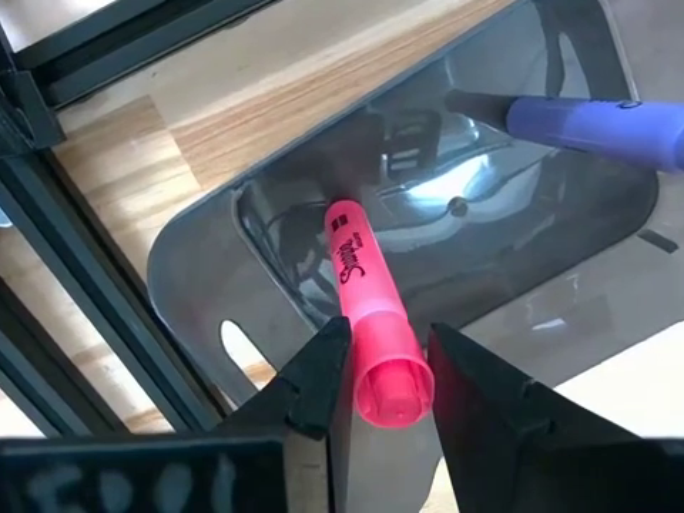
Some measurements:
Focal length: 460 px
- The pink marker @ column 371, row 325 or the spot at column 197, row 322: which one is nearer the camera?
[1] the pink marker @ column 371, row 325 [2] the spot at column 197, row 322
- 1
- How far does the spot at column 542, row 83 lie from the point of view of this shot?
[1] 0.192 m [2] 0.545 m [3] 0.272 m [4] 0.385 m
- 1
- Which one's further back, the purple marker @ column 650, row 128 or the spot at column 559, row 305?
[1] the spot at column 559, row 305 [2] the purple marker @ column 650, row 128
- 1
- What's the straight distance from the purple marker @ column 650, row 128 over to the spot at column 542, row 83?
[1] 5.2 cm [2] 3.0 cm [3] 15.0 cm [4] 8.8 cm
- 4
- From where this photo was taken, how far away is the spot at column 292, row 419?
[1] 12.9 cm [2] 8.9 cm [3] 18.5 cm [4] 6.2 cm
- 4
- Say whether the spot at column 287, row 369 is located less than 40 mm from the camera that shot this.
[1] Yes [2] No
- 2
